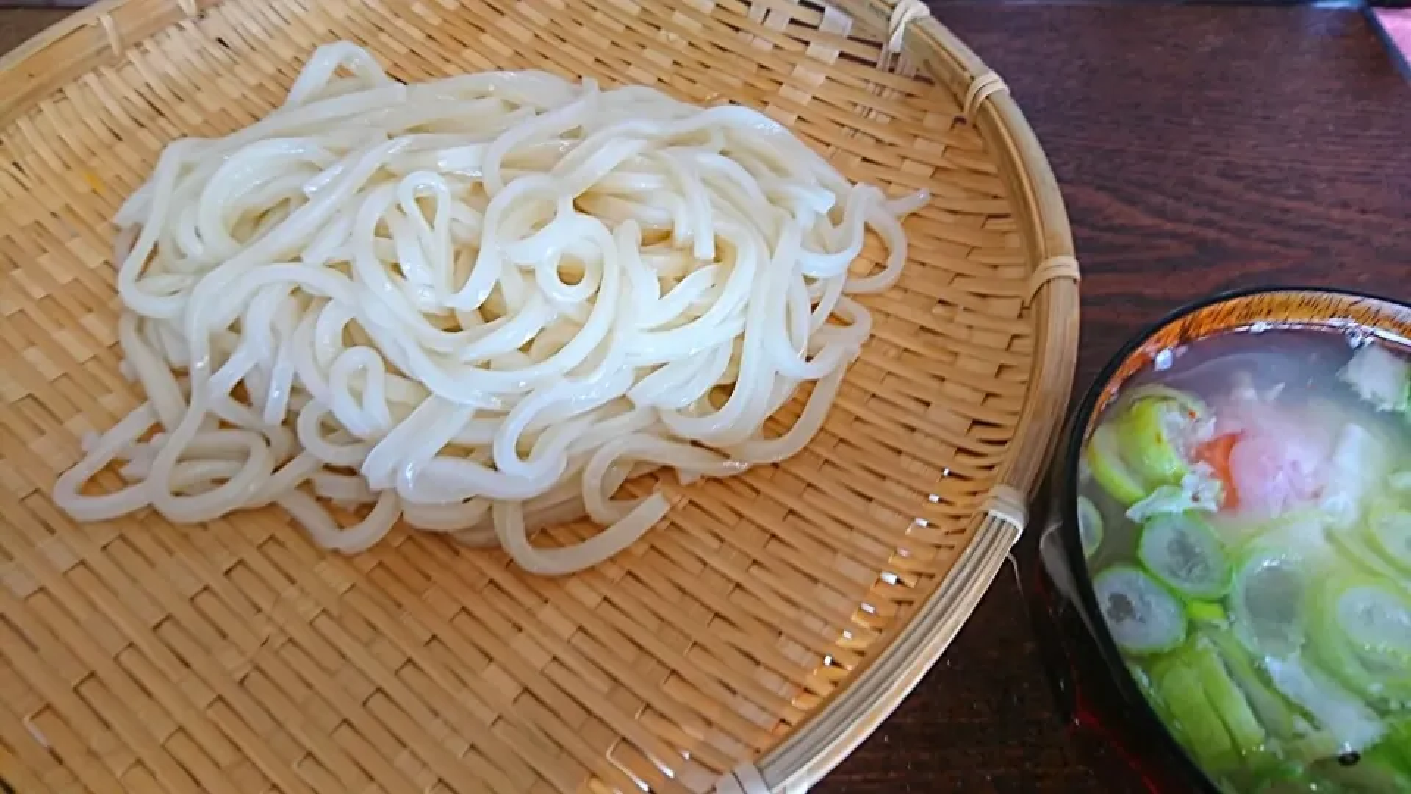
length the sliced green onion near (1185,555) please 23mm
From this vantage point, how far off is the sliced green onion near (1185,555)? 344mm
